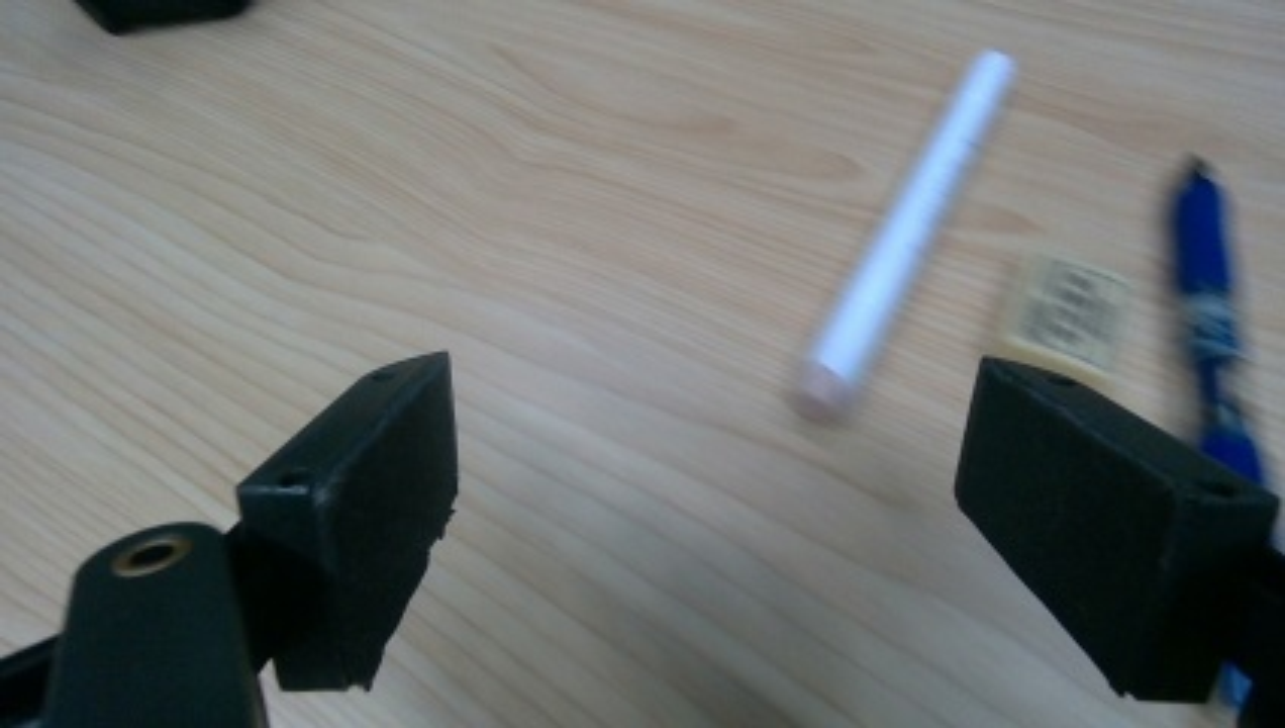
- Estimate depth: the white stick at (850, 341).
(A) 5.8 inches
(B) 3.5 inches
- A
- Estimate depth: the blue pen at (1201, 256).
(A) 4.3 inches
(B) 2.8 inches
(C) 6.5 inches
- C
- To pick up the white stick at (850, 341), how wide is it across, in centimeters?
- 1.3 centimeters
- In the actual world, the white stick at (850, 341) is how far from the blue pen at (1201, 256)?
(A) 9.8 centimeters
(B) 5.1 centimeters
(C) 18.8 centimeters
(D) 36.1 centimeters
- A
